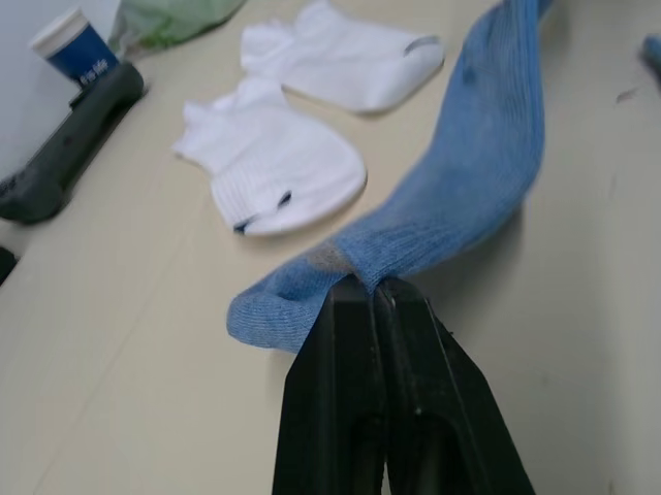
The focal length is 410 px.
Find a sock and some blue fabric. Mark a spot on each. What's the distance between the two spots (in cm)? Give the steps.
Sock: pixel (283, 170), depth ≈ 25.7 cm
Blue fabric: pixel (418, 231), depth ≈ 10.4 cm
Offset across the image ≈ 6.7 cm
Depth offset = 25.7 - 10.4 = 15.3 cm
Distance = √(offset across the image² + depth offset²) = √(6.7² + 15.3²) = 16.7 cm
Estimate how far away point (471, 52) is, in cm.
17.5
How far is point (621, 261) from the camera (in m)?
0.130
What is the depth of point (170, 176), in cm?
34.7
